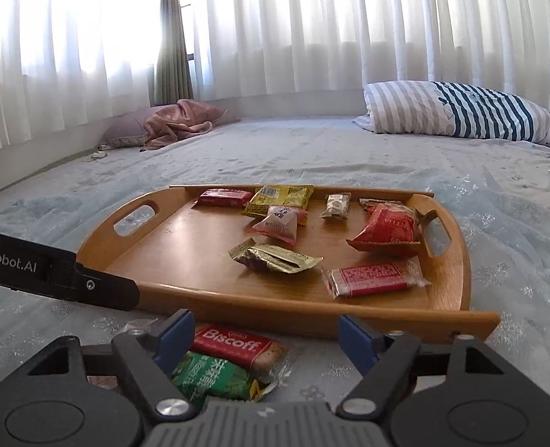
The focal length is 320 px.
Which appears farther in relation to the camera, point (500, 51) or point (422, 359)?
point (500, 51)

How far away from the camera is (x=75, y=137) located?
116.7 centimetres

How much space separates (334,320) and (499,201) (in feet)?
0.966

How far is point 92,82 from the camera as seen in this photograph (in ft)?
3.831

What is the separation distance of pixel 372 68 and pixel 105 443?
170.7 centimetres

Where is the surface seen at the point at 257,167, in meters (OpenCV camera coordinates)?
(-0.033, -0.111, 0.621)

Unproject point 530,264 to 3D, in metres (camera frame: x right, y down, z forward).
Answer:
(0.251, 0.036, 0.238)

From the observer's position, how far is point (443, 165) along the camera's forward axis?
0.627m

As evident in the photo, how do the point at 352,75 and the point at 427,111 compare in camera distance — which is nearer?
the point at 427,111

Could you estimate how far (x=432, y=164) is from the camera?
638mm

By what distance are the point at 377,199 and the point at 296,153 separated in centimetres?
39.4

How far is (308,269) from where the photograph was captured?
0.881 ft

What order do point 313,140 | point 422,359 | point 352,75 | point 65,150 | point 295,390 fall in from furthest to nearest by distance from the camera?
point 352,75
point 65,150
point 313,140
point 295,390
point 422,359

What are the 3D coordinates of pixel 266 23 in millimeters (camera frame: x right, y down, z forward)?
(-40, -1081, 1484)

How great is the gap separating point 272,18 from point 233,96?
0.507 meters

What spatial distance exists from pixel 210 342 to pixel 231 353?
18 mm

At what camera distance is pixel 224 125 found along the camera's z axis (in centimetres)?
156.0

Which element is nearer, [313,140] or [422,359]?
[422,359]

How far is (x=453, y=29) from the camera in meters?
1.212

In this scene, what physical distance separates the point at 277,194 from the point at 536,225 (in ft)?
1.078

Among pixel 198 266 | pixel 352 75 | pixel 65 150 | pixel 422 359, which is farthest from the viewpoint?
pixel 352 75

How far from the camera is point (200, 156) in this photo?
83.8cm

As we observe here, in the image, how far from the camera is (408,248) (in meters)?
0.251
